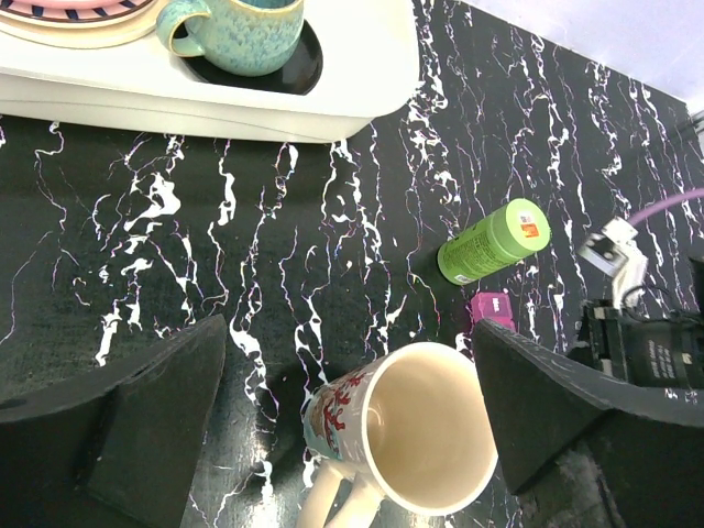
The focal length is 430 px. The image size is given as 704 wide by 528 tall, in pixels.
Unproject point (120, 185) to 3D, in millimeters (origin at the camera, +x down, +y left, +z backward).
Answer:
(-68, 191, -349)

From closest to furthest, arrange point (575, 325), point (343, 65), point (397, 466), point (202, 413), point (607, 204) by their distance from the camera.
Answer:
point (202, 413)
point (397, 466)
point (343, 65)
point (575, 325)
point (607, 204)

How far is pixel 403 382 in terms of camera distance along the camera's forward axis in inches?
12.13

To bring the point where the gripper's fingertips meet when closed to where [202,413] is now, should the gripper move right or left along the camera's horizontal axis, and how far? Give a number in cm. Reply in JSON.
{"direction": "left", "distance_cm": 4.3}

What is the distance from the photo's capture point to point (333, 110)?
0.35 metres

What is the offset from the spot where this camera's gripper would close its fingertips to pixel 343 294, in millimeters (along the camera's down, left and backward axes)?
(5, 7, -249)

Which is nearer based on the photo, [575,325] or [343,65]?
[343,65]

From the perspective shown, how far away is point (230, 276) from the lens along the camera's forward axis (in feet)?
1.19

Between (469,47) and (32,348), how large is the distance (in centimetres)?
61.0

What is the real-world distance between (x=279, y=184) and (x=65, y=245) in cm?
18.3

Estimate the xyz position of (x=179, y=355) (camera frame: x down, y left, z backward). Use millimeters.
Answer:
(22, 44, -109)

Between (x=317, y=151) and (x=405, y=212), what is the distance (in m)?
0.11

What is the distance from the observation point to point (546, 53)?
0.67 m

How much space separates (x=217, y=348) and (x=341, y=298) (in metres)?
0.26

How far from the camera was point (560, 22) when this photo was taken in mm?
663

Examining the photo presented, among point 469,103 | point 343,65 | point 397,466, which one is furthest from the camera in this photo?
point 469,103

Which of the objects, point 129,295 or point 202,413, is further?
point 129,295

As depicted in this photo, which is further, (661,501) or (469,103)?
(469,103)

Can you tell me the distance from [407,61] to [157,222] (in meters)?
0.27

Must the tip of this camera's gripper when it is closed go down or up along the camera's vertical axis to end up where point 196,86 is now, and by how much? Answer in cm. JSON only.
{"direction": "up", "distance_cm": 15.1}

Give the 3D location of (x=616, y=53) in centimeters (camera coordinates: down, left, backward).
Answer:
(-36.2, -44.4, -71.5)

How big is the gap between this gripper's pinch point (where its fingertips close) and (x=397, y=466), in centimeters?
21.1

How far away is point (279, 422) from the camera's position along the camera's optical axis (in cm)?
34.0

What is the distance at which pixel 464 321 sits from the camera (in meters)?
0.44

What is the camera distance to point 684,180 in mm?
716

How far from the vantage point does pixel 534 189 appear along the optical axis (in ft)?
1.81

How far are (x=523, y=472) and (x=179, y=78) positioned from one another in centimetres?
41.8
